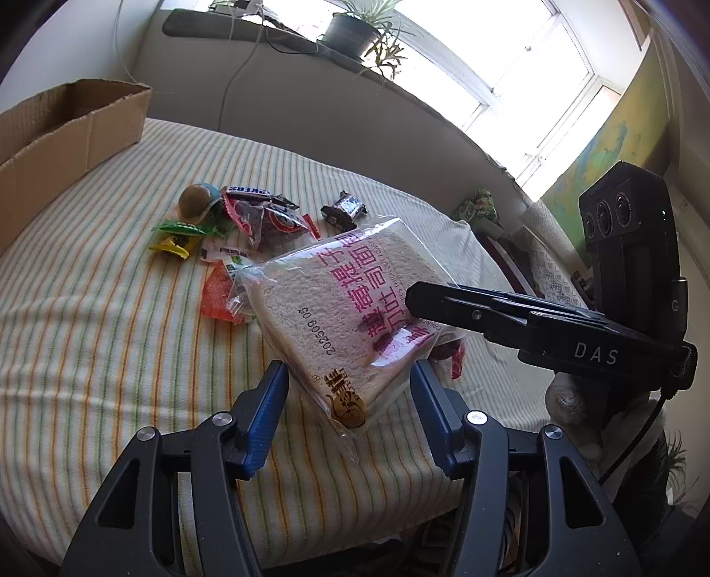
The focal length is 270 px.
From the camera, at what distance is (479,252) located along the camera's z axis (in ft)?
1.50

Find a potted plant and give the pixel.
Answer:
[355, 26]

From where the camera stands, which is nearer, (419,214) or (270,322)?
(270,322)

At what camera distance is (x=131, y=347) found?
102 millimetres

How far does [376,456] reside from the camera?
0.14 meters

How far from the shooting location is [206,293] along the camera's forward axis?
139mm

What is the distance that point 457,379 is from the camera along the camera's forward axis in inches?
8.38

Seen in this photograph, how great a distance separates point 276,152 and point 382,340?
12.44 inches

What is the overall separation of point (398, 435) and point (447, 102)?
1.80 m

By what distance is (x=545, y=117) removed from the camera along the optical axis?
4.480ft

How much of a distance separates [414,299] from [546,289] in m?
1.25

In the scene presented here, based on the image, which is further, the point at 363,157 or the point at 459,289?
the point at 363,157

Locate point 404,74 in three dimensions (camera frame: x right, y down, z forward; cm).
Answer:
(29.9, -121.2, 112.4)

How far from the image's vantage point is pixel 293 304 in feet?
0.36

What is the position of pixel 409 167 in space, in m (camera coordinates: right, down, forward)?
(0.189, -0.404, 0.787)

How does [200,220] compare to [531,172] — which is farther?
[531,172]

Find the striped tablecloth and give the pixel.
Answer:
[89,310]

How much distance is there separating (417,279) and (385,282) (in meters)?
0.02

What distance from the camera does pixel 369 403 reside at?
10.0cm
